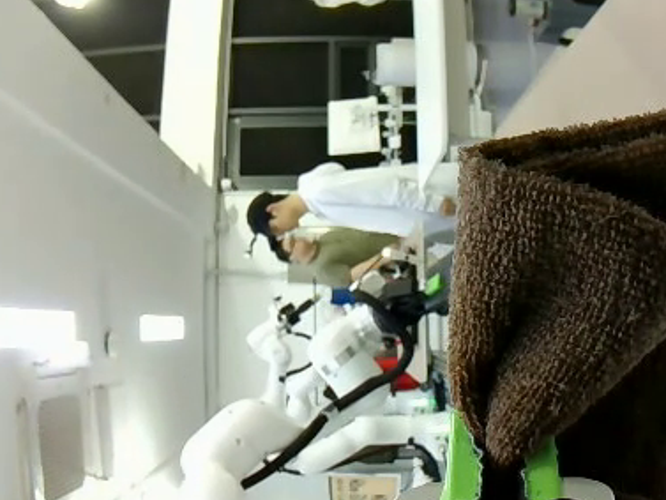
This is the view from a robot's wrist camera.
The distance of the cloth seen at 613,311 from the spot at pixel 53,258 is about 3.06 m.
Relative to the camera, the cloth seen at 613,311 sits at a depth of 0.10 m.
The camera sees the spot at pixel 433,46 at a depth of 1.96 m.
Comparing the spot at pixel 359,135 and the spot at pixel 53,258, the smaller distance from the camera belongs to the spot at pixel 53,258.
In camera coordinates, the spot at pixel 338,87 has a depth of 5.80 m.
